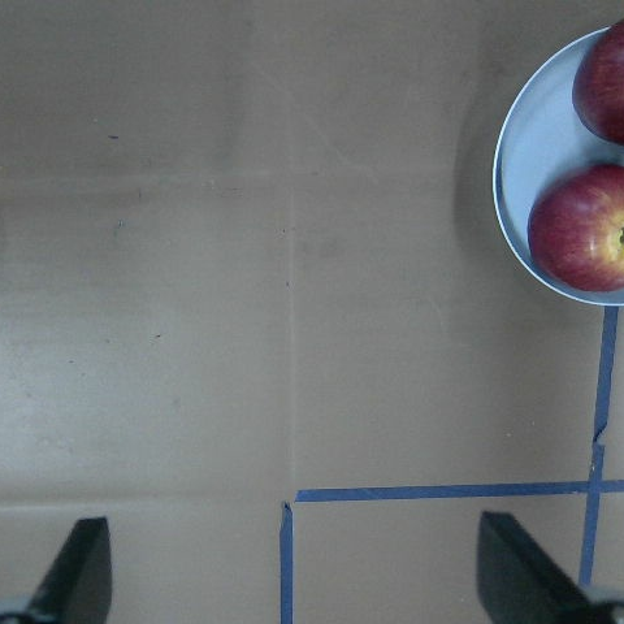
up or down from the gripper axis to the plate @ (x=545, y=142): Up.
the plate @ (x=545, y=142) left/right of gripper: Right.
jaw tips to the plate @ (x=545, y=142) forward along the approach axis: 258 mm.
